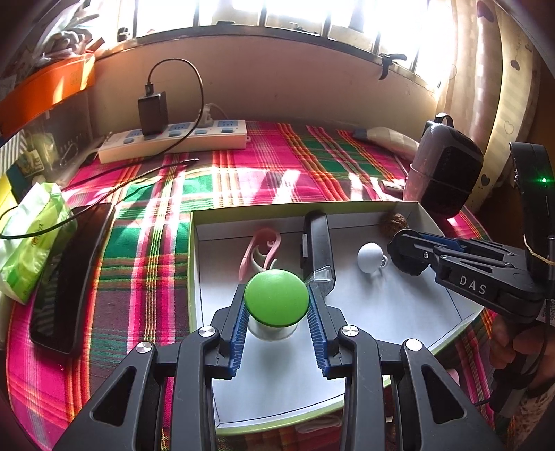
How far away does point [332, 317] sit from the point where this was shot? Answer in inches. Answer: About 3.4 in.
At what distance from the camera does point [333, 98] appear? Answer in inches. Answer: About 16.5 in.
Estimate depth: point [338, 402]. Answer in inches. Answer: About 3.2 in.
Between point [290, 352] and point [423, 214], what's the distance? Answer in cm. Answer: About 20.6 cm.
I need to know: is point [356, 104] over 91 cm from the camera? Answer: No.
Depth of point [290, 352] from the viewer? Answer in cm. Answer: About 12.7 cm.
